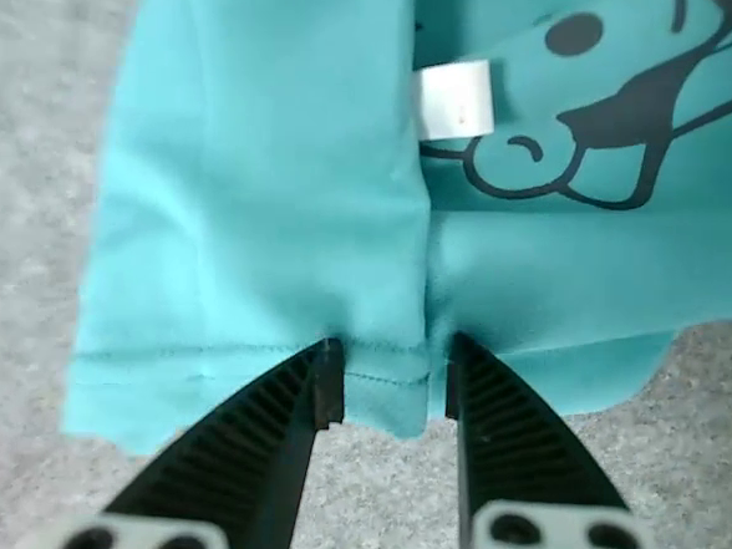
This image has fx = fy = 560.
Of the stitched hem near 225,379 and the surface at 420,10, the more distant from the viewpoint is the stitched hem near 225,379.
The distance between the lens and the surface at 705,492 is 17.8 cm.
The photo places the surface at 488,120 at a depth of 11.7 cm.
